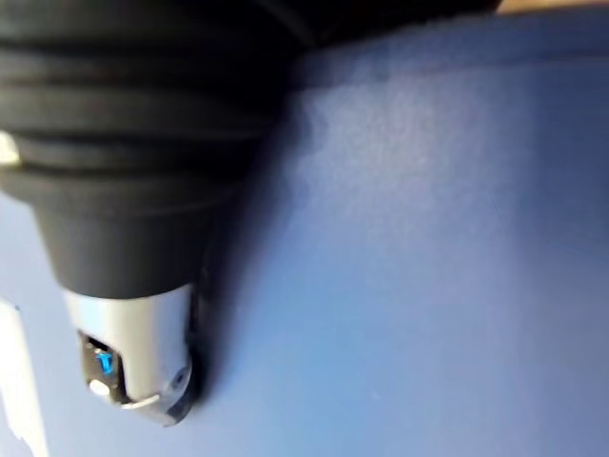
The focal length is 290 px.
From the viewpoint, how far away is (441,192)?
0.10m

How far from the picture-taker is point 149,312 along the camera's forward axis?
9.4 cm

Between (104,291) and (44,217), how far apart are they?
0.090 ft

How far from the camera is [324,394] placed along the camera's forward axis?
146 mm

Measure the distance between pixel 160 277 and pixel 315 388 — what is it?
0.10 metres

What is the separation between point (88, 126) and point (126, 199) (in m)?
0.03

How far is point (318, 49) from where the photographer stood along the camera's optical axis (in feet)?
0.34

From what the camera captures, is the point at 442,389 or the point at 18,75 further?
the point at 442,389

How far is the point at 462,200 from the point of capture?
10.2cm

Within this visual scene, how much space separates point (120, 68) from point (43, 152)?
0.04 meters

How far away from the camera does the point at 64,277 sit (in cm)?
9.3

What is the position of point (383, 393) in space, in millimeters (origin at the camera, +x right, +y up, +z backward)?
(41, -71, -133)

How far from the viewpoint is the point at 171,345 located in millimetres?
100

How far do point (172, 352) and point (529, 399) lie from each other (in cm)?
14.5

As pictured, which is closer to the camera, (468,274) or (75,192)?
(75,192)

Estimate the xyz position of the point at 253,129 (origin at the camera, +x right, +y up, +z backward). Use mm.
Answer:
(-11, 28, -73)

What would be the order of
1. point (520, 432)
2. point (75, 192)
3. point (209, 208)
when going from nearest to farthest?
point (75, 192) → point (209, 208) → point (520, 432)

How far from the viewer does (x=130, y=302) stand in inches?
3.61

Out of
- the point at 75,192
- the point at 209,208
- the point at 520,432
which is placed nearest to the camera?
the point at 75,192

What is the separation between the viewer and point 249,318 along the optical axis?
153mm

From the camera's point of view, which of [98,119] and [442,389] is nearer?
[98,119]

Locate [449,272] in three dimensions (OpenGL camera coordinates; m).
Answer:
(0.058, -0.012, -0.107)

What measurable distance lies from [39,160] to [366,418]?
16.2 centimetres
